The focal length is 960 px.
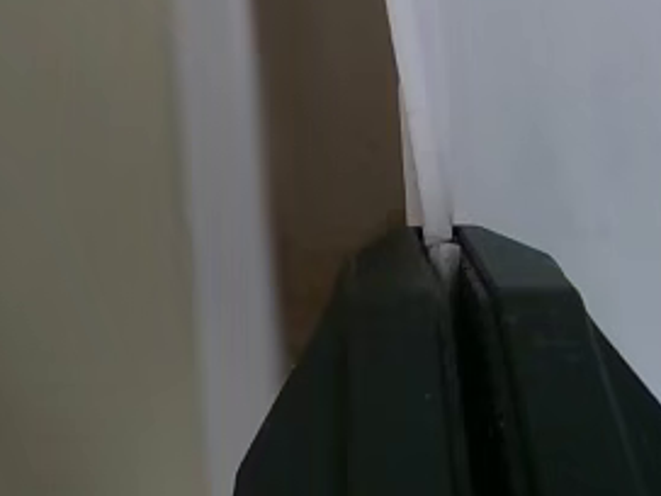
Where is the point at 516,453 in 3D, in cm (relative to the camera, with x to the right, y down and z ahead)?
(1.2, 1.3, 6.4)

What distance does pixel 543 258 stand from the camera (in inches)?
3.34

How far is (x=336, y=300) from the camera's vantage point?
0.079m

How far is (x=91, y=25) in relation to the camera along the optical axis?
5.58 inches

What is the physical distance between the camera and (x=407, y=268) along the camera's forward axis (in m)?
0.084

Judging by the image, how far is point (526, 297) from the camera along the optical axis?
75 millimetres

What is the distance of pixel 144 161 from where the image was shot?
14.1 centimetres

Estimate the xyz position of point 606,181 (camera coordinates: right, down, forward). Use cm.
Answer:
(4.2, -1.0, 14.6)

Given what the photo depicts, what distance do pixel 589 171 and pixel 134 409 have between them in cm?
7.4

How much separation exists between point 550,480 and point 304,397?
0.061ft

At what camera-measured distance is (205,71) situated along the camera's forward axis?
14.9 centimetres

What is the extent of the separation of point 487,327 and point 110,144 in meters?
0.082

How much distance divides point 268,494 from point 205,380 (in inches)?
2.97

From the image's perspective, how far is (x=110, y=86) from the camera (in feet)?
0.463

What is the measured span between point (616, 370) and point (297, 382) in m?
0.024

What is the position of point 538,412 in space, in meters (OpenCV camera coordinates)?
(0.014, 0.011, 0.066)

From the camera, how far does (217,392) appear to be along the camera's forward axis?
0.457 ft
